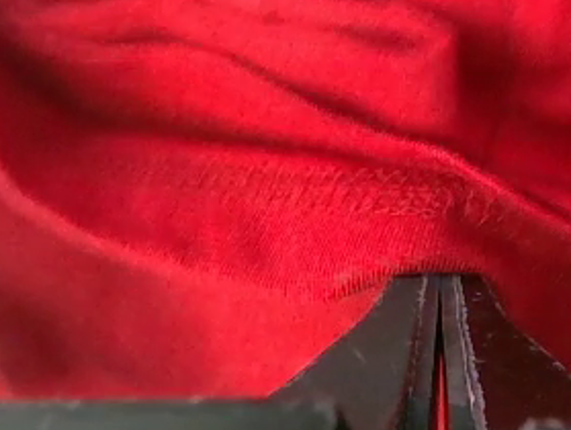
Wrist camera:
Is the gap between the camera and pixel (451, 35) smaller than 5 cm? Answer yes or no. no
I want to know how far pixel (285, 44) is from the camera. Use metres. 0.141 m
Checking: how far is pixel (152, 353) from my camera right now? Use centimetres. 18.0 cm
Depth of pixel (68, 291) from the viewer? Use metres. 0.188 m
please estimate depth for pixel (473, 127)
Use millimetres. 132 mm
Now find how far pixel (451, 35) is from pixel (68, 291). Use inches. 4.1 in
